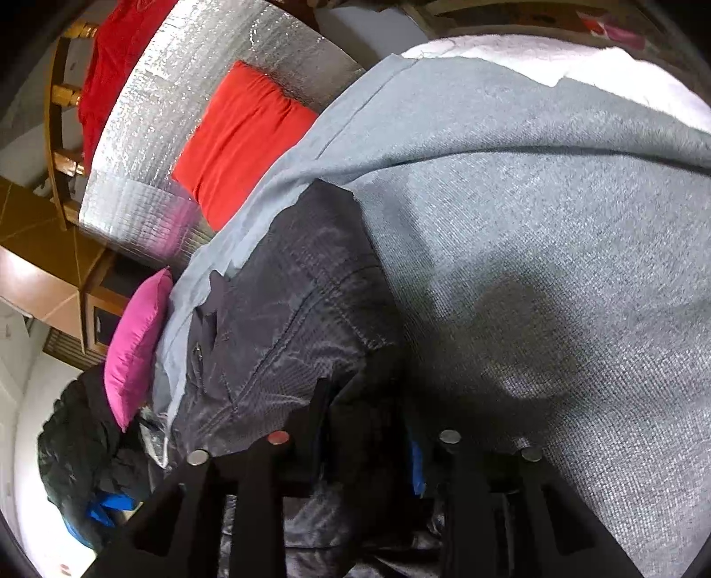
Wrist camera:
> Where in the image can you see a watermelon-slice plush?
I can't answer that: there isn't a watermelon-slice plush in the photo.
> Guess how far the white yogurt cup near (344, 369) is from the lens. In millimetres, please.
No white yogurt cup in view, so I can't say.
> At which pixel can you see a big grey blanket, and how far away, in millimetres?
(533, 222), 93 millimeters
